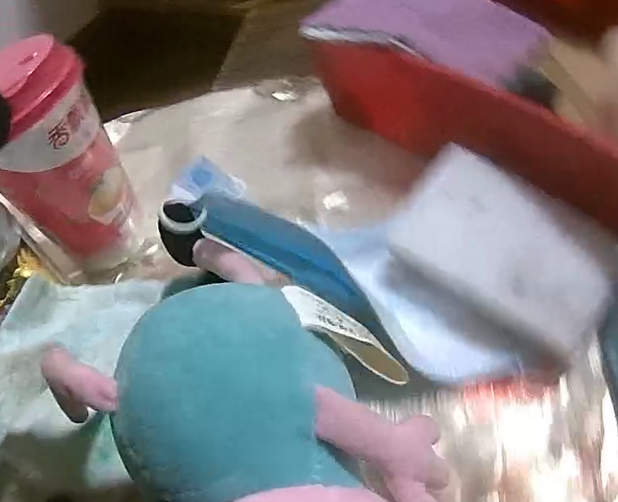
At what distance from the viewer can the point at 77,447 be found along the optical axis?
0.21 metres

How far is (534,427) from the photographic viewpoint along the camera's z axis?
21.7cm

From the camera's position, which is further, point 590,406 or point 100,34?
point 100,34

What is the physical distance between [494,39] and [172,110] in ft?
0.79

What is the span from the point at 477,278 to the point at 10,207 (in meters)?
0.26

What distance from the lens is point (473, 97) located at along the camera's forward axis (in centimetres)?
26.3

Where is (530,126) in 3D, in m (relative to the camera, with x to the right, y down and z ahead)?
(0.093, -0.057, 0.242)

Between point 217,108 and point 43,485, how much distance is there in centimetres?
29.4

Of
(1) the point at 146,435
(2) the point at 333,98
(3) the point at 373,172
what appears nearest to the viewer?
(1) the point at 146,435

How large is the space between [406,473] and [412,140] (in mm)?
242

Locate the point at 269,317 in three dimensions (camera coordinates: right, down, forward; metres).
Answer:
(-0.009, 0.014, 0.131)

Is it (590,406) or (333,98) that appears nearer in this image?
(590,406)

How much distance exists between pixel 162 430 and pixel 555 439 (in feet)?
0.53

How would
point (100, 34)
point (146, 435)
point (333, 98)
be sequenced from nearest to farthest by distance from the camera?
point (146, 435) → point (333, 98) → point (100, 34)

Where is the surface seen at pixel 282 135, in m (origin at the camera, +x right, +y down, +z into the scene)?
(-0.017, -0.076, 0.387)

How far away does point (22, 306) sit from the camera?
0.28 metres

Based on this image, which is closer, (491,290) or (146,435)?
(146,435)

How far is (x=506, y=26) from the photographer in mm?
319

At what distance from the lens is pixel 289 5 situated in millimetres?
551

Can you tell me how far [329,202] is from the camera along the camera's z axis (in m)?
0.33

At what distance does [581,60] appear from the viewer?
0.36 m

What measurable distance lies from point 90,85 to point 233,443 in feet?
3.87

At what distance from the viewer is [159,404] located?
0.389ft
